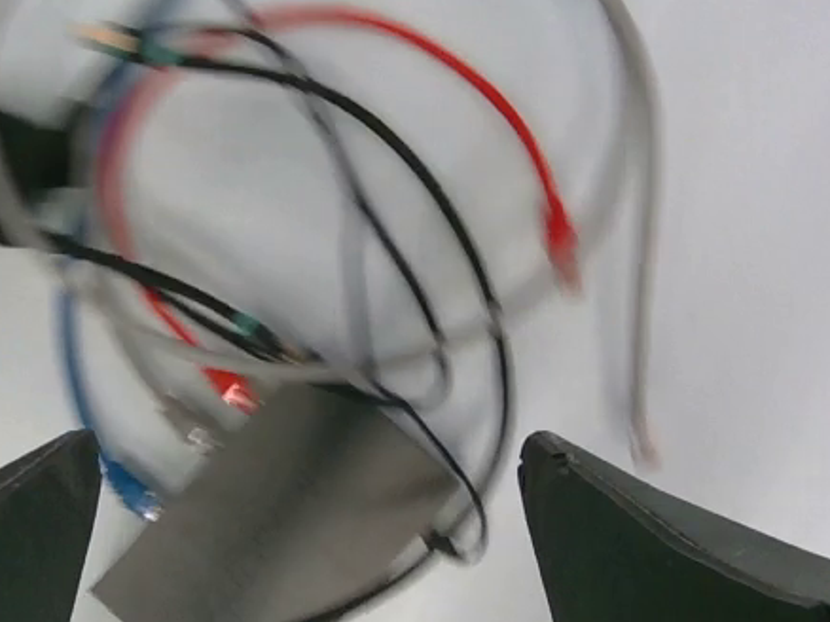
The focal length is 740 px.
- Please say distance from gripper finger tip until the red plug seen at (230, 389).
A. 22cm
B. 44cm
- A. 22cm
- Is the blue plug seen at (135, 492) on the gripper's right or left side?
A. left
B. right
- A. left
- how far ahead along the gripper direction is the switch seen at (287, 545)
A. 7cm
B. 14cm
- A. 7cm
